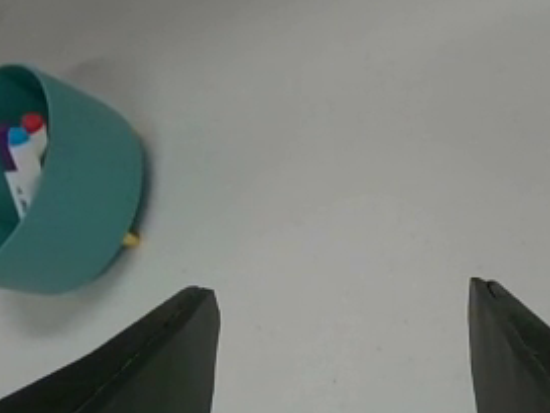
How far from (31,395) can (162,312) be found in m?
0.036

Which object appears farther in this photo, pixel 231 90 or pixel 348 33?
pixel 231 90

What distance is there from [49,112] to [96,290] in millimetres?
141

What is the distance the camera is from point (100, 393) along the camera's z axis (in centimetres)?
9.6

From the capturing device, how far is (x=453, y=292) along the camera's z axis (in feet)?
1.334

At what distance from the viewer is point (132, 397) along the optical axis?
9.9cm

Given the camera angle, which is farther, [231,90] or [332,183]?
[231,90]

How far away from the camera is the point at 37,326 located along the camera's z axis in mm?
622

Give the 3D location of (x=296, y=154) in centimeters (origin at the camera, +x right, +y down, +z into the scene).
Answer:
(1.4, -3.2, 50.3)

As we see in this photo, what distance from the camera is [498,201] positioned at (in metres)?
0.404

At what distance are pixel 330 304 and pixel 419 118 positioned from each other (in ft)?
0.385

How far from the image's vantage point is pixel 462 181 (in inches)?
16.59

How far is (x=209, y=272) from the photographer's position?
523 mm

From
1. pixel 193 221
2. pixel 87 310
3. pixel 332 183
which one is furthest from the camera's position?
pixel 87 310

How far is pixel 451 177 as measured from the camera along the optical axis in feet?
1.399

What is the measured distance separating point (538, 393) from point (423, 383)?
327 mm

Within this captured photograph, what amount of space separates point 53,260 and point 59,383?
42.3cm

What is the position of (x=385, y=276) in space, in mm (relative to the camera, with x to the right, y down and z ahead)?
(61, 38, 436)

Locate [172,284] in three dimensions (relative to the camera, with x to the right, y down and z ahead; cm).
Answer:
(-6.6, 5.1, 54.1)

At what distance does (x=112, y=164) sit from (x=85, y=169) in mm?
24

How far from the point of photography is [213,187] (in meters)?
0.542

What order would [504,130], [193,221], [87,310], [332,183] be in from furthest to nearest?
1. [87,310]
2. [193,221]
3. [332,183]
4. [504,130]
